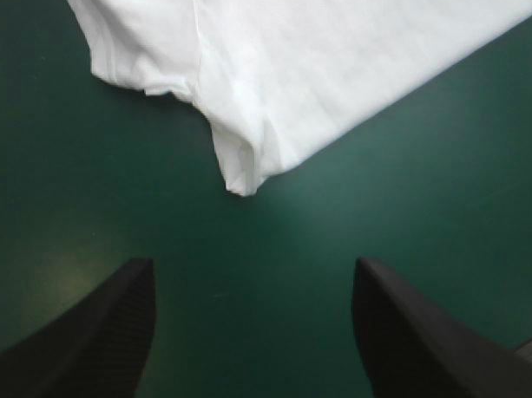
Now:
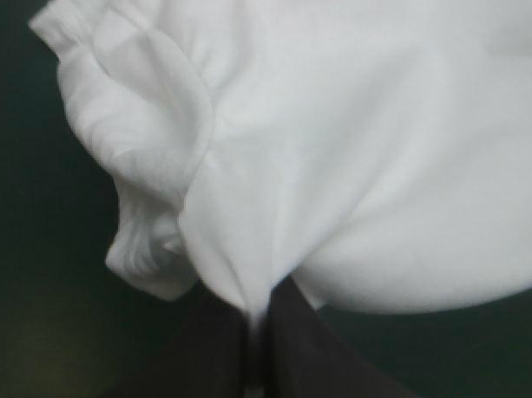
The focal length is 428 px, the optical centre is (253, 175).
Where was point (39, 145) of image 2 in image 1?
[54, 5]
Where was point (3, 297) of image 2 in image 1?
[32, 152]
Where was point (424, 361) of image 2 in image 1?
[436, 212]
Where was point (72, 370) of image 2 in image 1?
[100, 218]
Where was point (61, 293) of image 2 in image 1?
[85, 148]
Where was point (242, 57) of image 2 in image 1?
out of view
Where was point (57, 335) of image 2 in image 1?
[85, 186]
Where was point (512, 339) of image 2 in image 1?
[527, 192]
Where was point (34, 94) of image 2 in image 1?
out of view
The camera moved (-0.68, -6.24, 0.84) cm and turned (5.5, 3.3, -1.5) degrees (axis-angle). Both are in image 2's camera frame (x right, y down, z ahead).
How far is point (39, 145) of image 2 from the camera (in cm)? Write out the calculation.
Match in image 1: (54, 5)
Lens distortion: small
Corrected for the turn = (54, 5) rotated by (-5.5, -3.3, 1.5) degrees = (35, 42)
Parallax in y = 42 − 145 = -103 px
Pixels from centre = 42 − 175 = -133 px
Depth = (focal length × move down − pixels from centre × move ahead) / parallax = (428 × (-6.24) − (-133) × 0.84) / (-103) = (-2670.72 − (-111.72)) / (-103) = -2559 / (-103) = 24.8 cm
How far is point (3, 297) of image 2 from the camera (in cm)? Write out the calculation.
Match in image 1: (32, 152)
Lens distortion: small
Corrected for the turn = (32, 152) rotated by (-5.5, -3.3, 1.5) degrees = (0, 187)
Parallax in y = 187 − 297 = -110 px
Pixels from centre = 187 − 175 = 12 px
Depth = (focal length × move down − pixels from centre × move ahead) / parallax = (428 × (-6.24) − 12 × 0.84) / (-110) = (-2670.72 − 10.08) / (-110) = -2680.8 / (-110) = 24.4 cm
